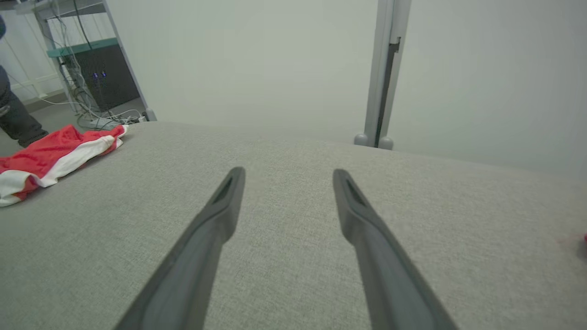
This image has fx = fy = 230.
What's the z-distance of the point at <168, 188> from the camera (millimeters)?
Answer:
314
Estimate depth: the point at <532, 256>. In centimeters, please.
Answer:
19.2
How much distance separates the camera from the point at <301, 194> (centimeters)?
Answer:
28.3
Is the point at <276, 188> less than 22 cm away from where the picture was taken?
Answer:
No
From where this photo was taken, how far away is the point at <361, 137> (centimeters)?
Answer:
67.1
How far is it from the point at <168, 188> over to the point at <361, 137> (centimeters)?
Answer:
53.5
